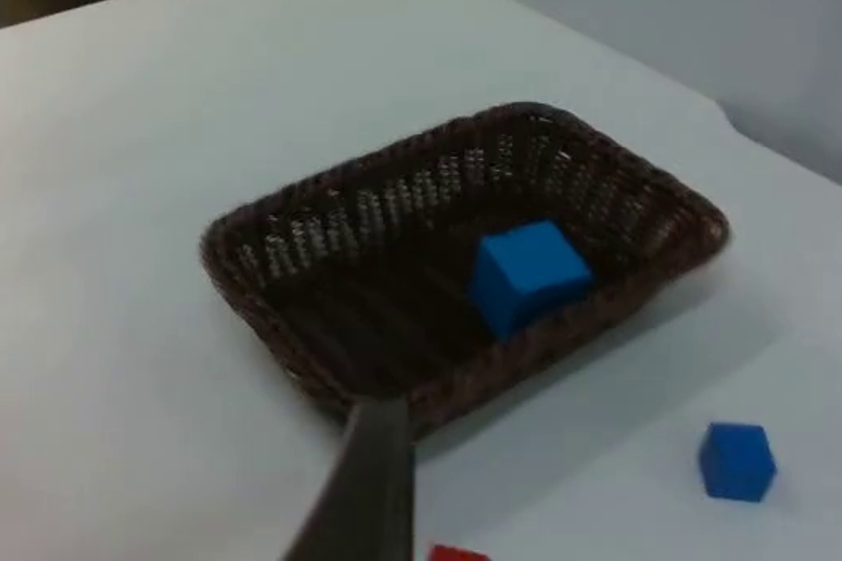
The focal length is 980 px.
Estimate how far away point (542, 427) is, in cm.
56.5
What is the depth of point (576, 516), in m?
0.52
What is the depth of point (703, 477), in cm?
53.9
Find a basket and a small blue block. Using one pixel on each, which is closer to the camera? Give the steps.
Basket: at (345, 269), depth: about 65.0 cm
Small blue block: at (736, 459), depth: about 51.7 cm
Depths: 51.7 < 65.0
Answer: small blue block
